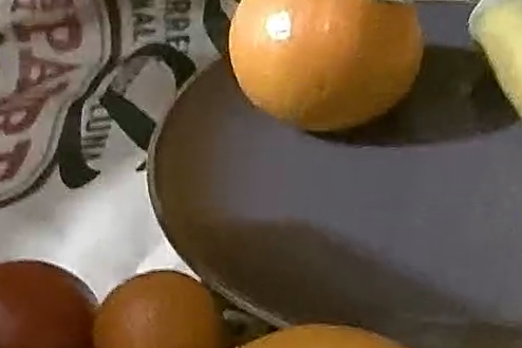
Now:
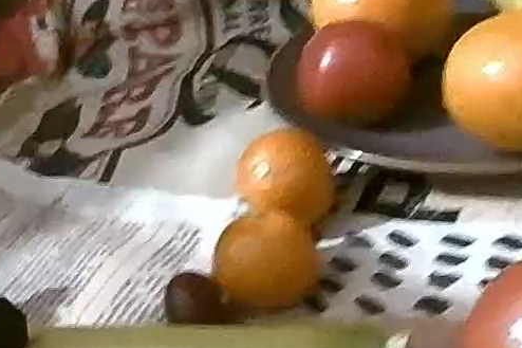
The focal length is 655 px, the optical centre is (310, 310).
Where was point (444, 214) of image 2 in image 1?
out of view
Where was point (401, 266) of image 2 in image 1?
out of view
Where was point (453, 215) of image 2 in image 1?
out of view
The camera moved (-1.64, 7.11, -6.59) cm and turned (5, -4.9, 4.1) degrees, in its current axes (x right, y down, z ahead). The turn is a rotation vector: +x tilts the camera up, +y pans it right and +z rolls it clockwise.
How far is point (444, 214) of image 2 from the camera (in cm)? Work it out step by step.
Same point in image 1: out of view, so can't triangulate
Depth by eye ≈ 23.1 cm
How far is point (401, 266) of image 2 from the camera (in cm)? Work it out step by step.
Same point in image 1: out of view, so can't triangulate
Depth by eye ≈ 21.6 cm
